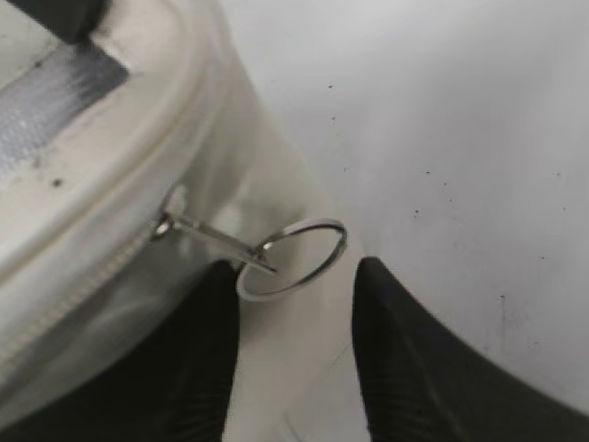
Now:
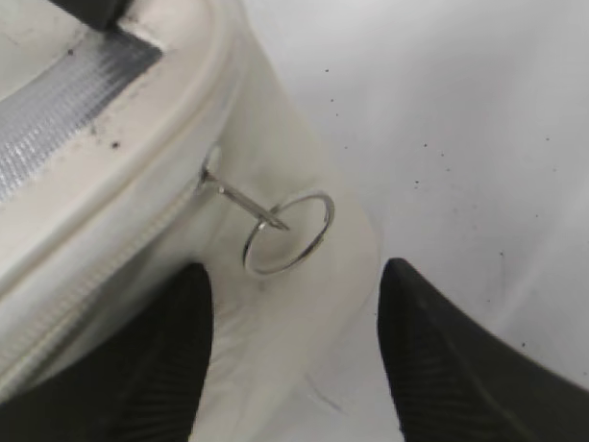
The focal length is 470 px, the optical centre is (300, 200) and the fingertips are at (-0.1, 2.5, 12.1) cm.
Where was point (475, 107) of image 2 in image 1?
[483, 132]
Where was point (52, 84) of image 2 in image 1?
[11, 101]
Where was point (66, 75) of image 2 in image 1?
[27, 92]
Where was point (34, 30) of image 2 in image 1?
[7, 36]
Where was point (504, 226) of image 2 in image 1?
[508, 265]
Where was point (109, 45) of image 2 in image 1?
[77, 60]
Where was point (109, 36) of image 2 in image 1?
[78, 49]
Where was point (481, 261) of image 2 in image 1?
[481, 304]
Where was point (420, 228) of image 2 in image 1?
[416, 262]
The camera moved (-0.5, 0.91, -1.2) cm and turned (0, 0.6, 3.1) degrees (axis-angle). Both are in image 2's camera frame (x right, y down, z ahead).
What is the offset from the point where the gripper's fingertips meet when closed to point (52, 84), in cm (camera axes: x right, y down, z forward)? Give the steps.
In image 1: (11, 101)
Lens distortion: small
Corrected for the turn = (11, 101) rotated by (0, -0.6, -3.1) degrees = (-1, 116)
Shift in x = -1 - 52 = -53 px
Pixels from centre = -1 - 300 = -301 px
Depth = (focal length × move right - pixels from centre × move ahead) / shift = (470 × (-0.5) - (-301) × (-1.2)) / (-53) = (-235 - 361.2) / (-53) = -596.2 / (-53) = 11.2 cm
Right of the camera = (x - centre x) × depth / focal length = (52 - 300) × 11.2 / 470 = -5.9 cm
Down from the camera = (y - centre y) × depth / focal length = (84 - 200) × 11.2 / 470 = -2.8 cm
From the fingertips = (right, down, depth) - fingertips = (-5.9, -2.8, 11.2) - (-0.1, 2.5, 12.1) = (-5.8, -5.3, -0.9) cm
Between the fingers? no
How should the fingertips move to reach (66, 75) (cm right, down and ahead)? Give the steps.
In image 1: (27, 92)
Lens distortion: small
Corrected for the turn = (27, 92) rotated by (0, -0.6, -3.1) degrees = (15, 106)
Shift in x = 15 - 66 = -51 px
Pixels from centre = 15 - 300 = -285 px
Depth = (focal length × move right - pixels from centre × move ahead) / shift = (470 × (-0.5) - (-285) × (-1.2)) / (-51) = (-235 - 342) / (-51) = -577 / (-51) = 11.3 cm
Right of the camera = (x - centre x) × depth / focal length = (66 - 300) × 11.3 / 470 = -5.6 cm
Down from the camera = (y - centre y) × depth / focal length = (75 - 200) × 11.3 / 470 = -3.0 cm
From the fingertips = (right, down, depth) - fingertips = (-5.6, -3.0, 11.3) - (-0.1, 2.5, 12.1) = (-5.5, -5.5, -0.8) cm
Between the fingers? no
